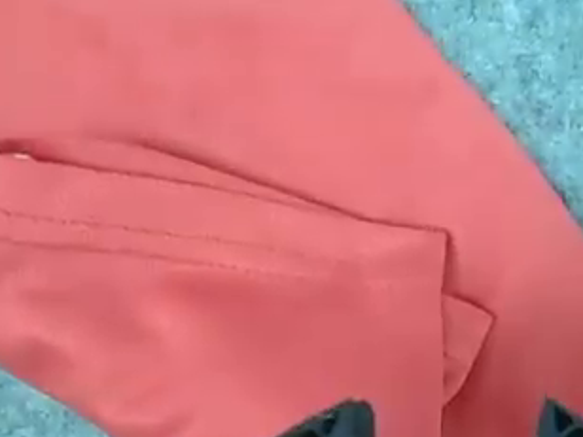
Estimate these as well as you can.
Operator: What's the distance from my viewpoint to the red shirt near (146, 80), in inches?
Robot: 8.5
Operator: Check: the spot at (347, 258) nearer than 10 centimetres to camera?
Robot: no
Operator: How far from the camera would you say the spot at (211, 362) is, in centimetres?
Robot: 19.2
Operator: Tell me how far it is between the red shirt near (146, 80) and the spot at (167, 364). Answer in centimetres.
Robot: 6.9
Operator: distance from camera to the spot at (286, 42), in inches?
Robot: 8.6
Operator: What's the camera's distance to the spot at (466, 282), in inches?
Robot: 8.3
